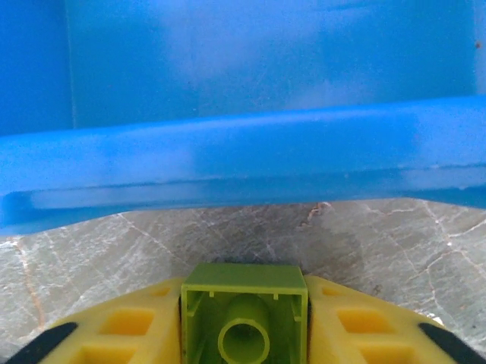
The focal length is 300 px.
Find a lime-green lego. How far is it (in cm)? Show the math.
Pixel: (244, 311)
Edges: (181, 313), (307, 313)
Apparent size = 307 − 181 = 126 px
Physical size ≈ 3.2 cm
Distance from the camera = focal length × physical size / apparent size = 300 × 3.2 / 126 = 7.6 cm
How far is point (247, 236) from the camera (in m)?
0.097
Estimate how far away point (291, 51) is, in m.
0.090
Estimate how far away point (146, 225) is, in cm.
10.1
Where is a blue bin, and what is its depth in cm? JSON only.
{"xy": [147, 104], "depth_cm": 9.6}
